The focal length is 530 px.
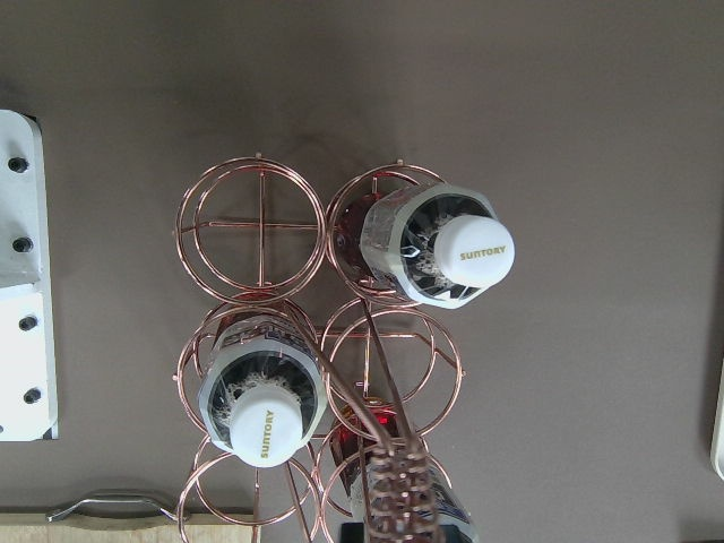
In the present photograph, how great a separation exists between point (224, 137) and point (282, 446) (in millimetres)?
266

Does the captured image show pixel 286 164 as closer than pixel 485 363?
Yes

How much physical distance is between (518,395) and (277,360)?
0.902 ft

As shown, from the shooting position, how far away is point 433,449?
46.4 centimetres

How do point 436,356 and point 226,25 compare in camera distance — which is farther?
point 436,356

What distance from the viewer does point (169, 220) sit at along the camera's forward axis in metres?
0.414

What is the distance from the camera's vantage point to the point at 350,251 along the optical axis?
37.8cm

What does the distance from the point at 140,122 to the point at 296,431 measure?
0.945 ft

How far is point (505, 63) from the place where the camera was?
0.412 meters

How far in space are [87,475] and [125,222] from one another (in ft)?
0.720

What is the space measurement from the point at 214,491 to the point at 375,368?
176 mm

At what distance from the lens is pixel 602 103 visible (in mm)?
423

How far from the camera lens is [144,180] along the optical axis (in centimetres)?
40.8

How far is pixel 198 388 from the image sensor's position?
0.437 metres

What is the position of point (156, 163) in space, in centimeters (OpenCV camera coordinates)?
(-15.9, -8.6, 40.7)

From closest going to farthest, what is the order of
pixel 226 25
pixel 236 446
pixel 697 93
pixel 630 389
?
pixel 236 446 < pixel 226 25 < pixel 697 93 < pixel 630 389

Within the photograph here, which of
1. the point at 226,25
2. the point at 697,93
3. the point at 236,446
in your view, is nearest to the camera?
the point at 236,446

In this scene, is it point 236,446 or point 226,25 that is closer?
point 236,446

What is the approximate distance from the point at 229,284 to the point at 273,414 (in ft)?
0.716

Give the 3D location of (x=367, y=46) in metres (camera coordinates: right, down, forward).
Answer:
(0.003, -0.174, 0.403)

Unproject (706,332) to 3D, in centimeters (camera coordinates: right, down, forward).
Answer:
(30.3, 5.1, 46.3)

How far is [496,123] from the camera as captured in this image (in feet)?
1.376

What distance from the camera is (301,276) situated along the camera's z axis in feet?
1.395
